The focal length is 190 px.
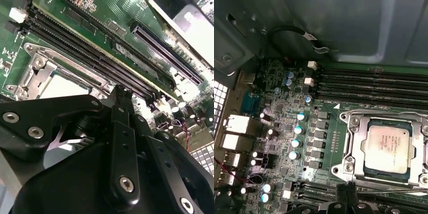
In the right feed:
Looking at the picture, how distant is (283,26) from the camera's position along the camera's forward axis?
0.178 meters

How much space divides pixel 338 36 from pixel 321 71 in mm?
45

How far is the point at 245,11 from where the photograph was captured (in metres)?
0.165

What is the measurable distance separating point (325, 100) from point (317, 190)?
93mm

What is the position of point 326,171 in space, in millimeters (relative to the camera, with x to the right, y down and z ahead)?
(6, 65, 191)

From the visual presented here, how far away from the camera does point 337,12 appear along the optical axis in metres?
0.156

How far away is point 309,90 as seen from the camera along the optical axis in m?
0.202

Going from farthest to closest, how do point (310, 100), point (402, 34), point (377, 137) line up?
point (310, 100) > point (377, 137) > point (402, 34)

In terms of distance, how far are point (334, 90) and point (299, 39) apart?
64 millimetres

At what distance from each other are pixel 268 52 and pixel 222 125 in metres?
0.094

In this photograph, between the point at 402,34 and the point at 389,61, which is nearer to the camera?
the point at 402,34

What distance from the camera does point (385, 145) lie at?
17.9 cm

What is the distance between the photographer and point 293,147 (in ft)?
0.674

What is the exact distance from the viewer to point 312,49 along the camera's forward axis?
210mm

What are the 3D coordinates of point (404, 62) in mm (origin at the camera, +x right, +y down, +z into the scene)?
(89, -47, 200)

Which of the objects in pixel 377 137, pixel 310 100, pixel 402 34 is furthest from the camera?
pixel 310 100

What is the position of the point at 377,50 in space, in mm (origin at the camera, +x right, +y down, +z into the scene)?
(57, -57, 195)

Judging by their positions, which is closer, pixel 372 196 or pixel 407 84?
pixel 372 196

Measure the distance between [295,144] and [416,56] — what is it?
150mm

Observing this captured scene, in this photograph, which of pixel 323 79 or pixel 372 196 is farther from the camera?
pixel 323 79

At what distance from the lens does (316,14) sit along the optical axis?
0.163 meters

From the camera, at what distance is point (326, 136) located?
201 mm

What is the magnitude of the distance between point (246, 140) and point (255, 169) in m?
0.033
